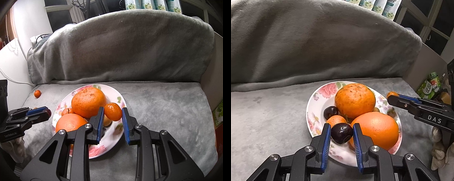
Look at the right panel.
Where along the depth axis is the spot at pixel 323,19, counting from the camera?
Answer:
7.2 inches.
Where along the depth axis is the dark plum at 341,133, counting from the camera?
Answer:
4.5 inches.
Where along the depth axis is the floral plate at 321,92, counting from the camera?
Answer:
8.4 inches.
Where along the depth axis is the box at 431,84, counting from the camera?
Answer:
23.5 inches.
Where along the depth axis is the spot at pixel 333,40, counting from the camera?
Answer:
9.0 inches.
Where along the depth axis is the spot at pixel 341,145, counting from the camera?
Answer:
6.4 inches.
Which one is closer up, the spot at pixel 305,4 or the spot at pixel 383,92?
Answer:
The spot at pixel 305,4.
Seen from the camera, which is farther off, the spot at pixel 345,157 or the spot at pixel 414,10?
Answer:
The spot at pixel 414,10.
